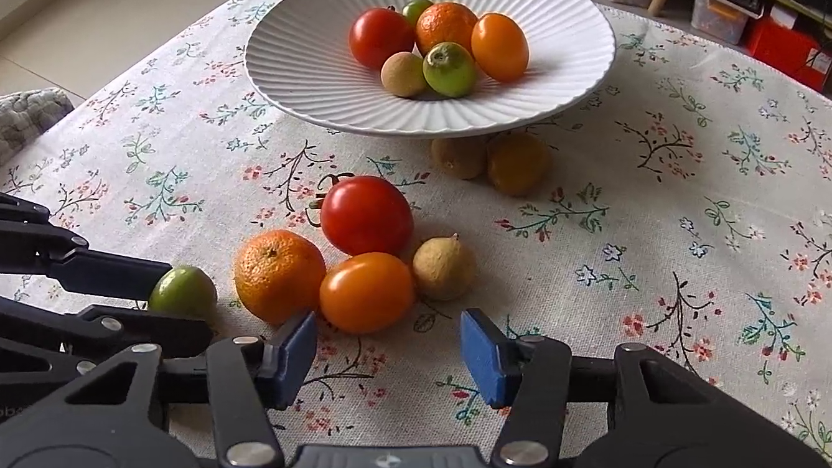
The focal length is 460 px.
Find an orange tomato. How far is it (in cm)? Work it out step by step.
Pixel: (367, 293)
Edge pixels: (319, 305), (414, 281)
Size in the image = sqrt((414 - 319)^2 + (305 - 281)^2) = 98 px
True size ≈ 3.5 cm
Depth = focal length * true size / size in the image = 460 * 3.5 / 98 = 16.4 cm
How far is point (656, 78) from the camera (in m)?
0.254
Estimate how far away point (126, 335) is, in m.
0.128
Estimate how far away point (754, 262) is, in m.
0.169
